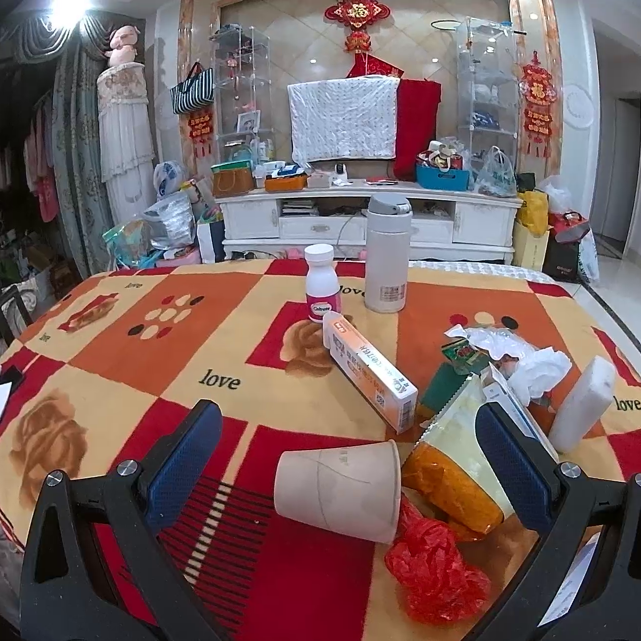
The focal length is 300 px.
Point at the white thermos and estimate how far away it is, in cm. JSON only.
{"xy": [386, 251], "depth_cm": 42.0}
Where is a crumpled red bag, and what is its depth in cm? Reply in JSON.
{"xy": [431, 566], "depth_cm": 13.4}
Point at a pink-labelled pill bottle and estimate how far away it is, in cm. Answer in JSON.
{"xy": [322, 283], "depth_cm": 42.6}
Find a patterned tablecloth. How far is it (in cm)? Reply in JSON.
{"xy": [106, 355], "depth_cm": 39.0}
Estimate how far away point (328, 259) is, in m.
0.410
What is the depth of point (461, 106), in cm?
159.7
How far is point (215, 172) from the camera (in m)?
1.752
